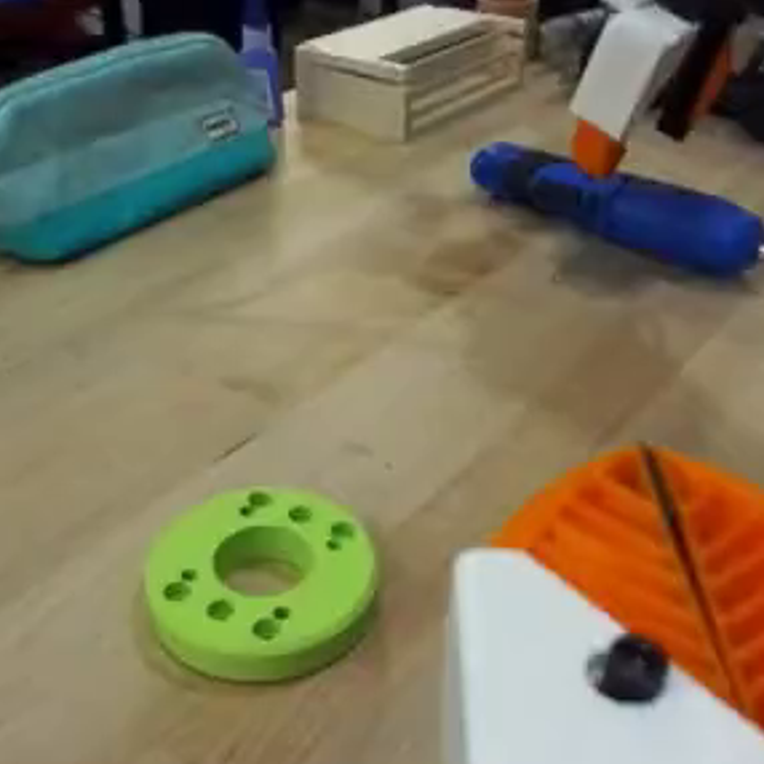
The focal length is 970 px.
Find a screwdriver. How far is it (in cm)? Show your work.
Position in the image: (658, 217)
Edge pixels: (619, 243), (640, 180)
Size in the image = √((640 - 619)² + (243 - 180)²) = 66 px
Real size ≈ 4.1 cm
Distance from the camera = focal length × real size / size in the image = 970 × 4.1 / 66 = 60.3 cm
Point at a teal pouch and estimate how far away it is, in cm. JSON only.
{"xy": [124, 134], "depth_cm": 62.2}
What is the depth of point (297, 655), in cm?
34.7
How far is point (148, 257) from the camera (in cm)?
61.2
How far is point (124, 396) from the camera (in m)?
0.491
